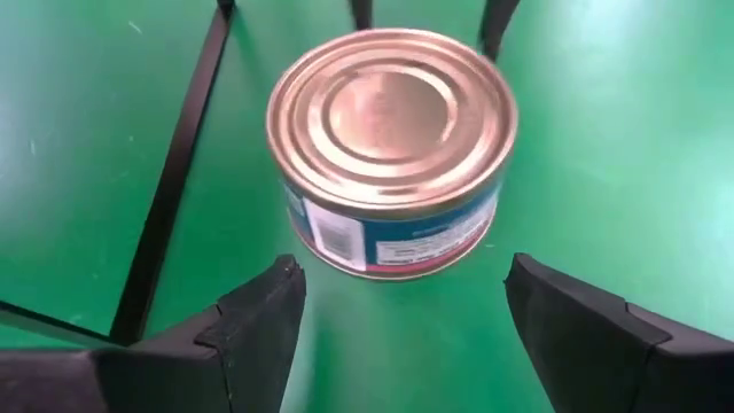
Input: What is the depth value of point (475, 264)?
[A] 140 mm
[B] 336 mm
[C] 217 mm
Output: A
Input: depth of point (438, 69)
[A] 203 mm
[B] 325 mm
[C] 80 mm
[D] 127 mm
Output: D
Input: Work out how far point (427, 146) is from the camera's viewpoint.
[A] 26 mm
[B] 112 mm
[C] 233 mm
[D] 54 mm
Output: B
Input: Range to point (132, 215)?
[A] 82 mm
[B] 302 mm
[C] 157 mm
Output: C
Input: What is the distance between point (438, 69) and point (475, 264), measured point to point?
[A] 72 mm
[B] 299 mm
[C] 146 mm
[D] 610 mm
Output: A
